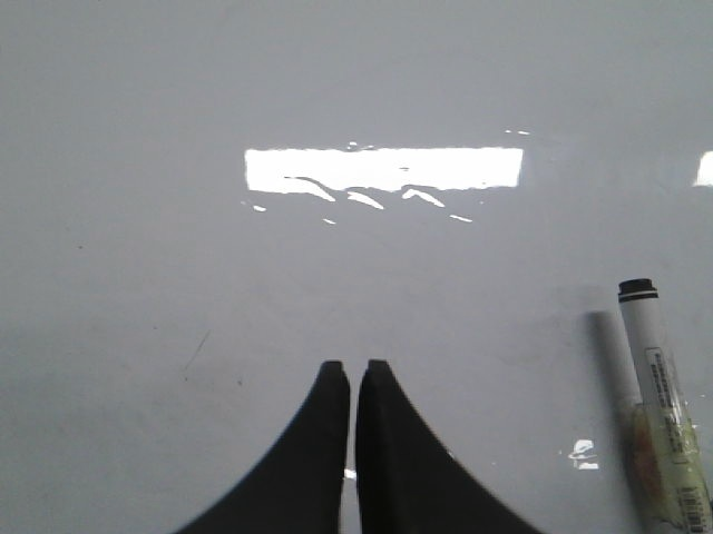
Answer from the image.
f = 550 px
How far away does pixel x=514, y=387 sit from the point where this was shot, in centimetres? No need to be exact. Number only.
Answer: 24
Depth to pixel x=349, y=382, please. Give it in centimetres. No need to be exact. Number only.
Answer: 10
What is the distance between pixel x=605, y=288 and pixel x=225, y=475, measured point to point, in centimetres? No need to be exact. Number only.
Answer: 19
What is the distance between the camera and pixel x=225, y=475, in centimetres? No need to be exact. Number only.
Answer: 20
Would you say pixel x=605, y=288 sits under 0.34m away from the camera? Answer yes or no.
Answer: yes
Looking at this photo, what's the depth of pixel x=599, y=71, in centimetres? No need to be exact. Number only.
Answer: 30
